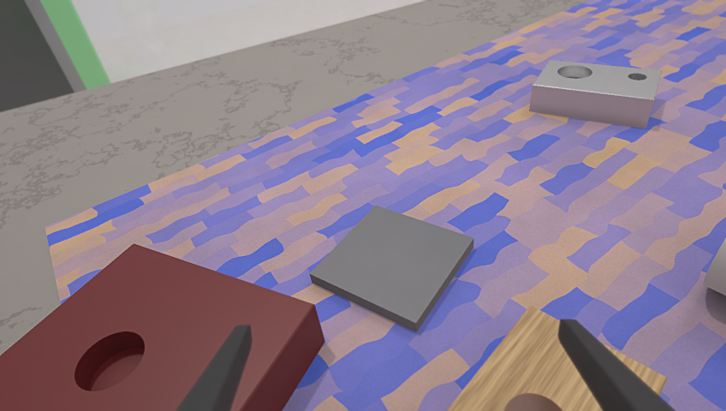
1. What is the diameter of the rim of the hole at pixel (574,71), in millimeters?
20
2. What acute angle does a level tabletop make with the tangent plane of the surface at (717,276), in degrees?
79
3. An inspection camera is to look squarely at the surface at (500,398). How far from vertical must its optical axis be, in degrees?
0
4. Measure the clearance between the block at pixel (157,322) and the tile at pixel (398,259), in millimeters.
20
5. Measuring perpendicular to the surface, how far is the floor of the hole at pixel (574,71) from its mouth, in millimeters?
8
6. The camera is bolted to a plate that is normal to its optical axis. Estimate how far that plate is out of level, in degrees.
52
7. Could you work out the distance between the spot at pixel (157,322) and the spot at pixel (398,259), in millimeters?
95
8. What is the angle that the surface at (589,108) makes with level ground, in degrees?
90
